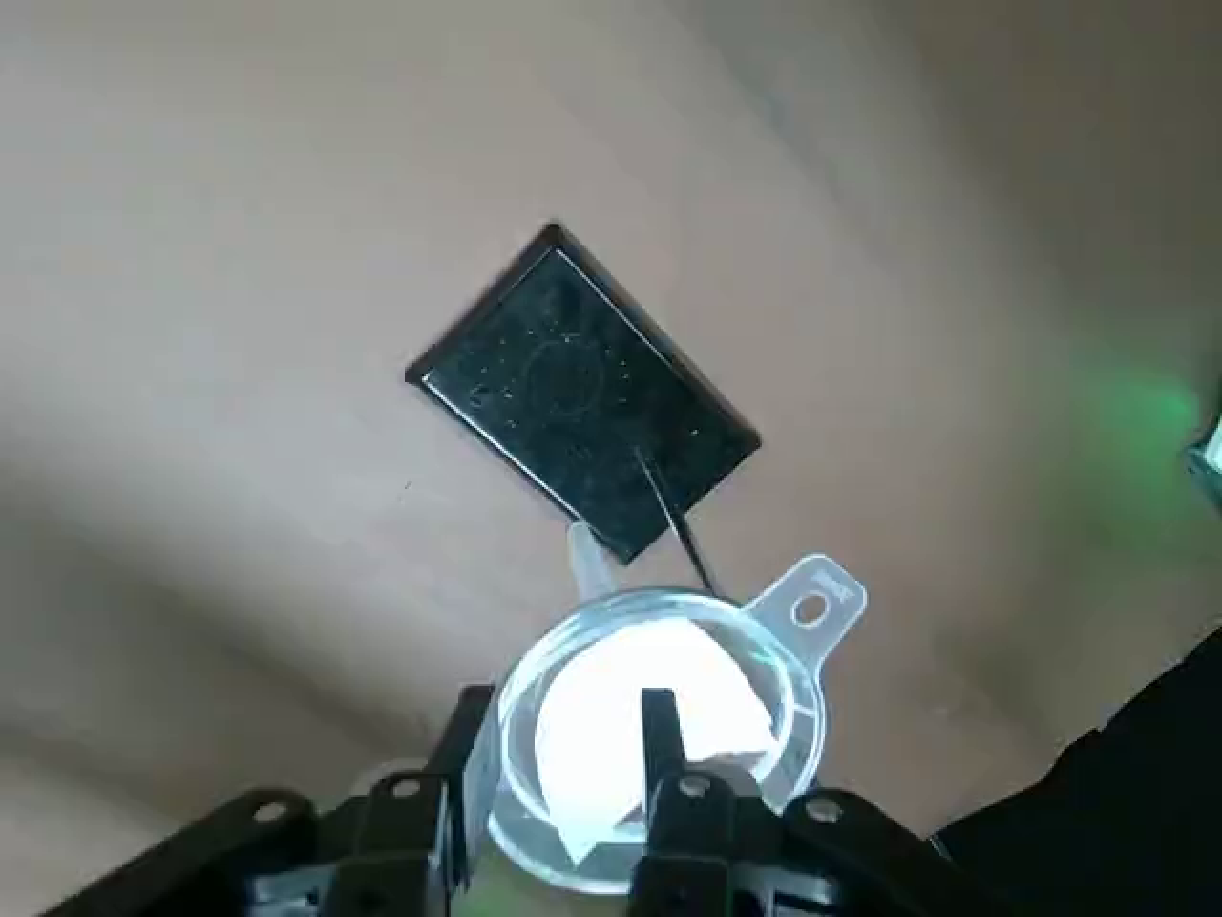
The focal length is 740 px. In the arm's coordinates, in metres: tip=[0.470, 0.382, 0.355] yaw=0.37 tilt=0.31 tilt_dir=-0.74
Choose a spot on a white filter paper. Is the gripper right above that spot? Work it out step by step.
White filter paper: at (589, 755)
Going straight down, the gripper lands at: (565, 662)
Offset right in the picture ~ 0.004 m
Offset up in the picture ~ -0.023 m
Picture right, in the arm's axes = (cos(yaw), sin(yaw)) = (cos(0.37), sin(0.37)) = (0.932, 0.362)
Picture up, in the arm's axes = (-sin(yaw), cos(yaw)) = (-0.362, 0.932)
Move = offset right * picture right + offset up * picture up = 0.004 * (0.932, 0.362) + (-0.023) * (-0.362, 0.932) = (0.012, -0.020) m
Goal = tip + move = (0.470, 0.382) + (0.012, -0.020) = (0.482, 0.362) m
Length of the move = sqrt(0.012**2 + (-0.020)**2) = 0.023 m
Lined up (within 0.02 m)? 0.023 >= 0.02, so no
